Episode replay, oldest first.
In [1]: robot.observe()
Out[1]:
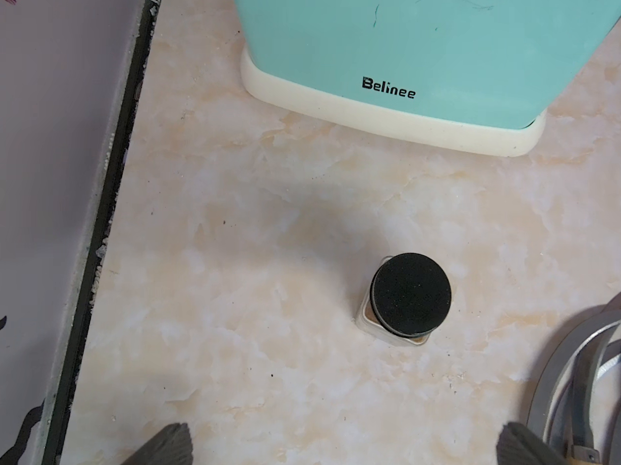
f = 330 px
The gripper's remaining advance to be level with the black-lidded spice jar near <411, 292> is 3.4 in.
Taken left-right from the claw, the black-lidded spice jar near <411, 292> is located 1.5 in right.
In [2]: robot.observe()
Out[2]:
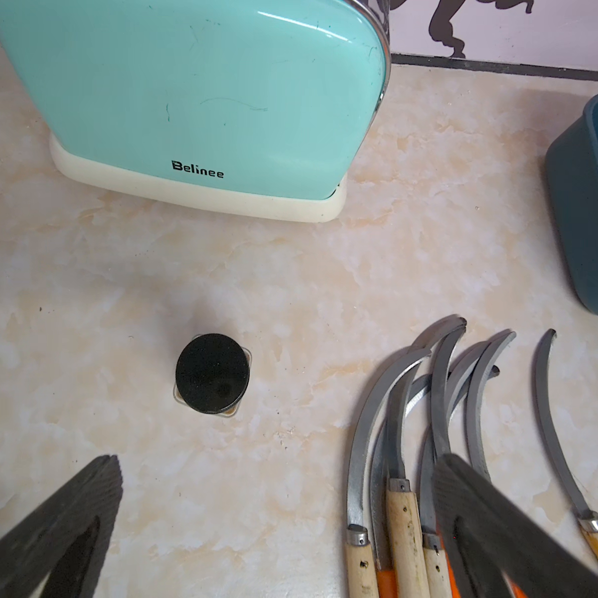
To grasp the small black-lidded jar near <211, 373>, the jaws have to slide left.
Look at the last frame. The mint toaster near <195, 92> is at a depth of 8.1 in.
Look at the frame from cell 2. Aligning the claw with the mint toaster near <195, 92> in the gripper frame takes 1.9 in left and 3.7 in up.
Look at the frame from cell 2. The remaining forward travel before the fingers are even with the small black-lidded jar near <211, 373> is 3.4 in.
